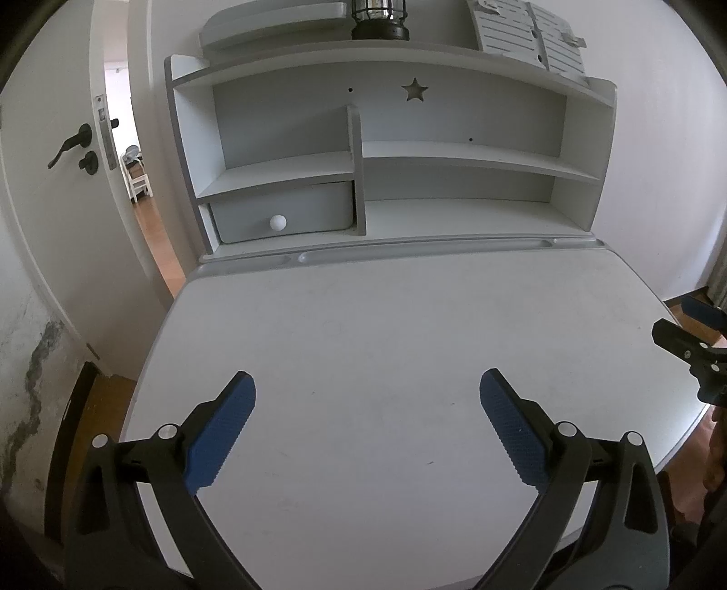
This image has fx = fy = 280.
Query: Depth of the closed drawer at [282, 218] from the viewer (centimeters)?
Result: Around 38.7 centimeters.
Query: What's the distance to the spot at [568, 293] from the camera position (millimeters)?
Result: I'd estimate 299 millimeters.
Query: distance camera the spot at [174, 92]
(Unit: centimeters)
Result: 23.0 centimeters or so.
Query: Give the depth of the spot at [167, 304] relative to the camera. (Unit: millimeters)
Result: That's 542 millimeters.
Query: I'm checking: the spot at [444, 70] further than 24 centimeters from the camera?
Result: Yes.
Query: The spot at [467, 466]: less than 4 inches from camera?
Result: No.
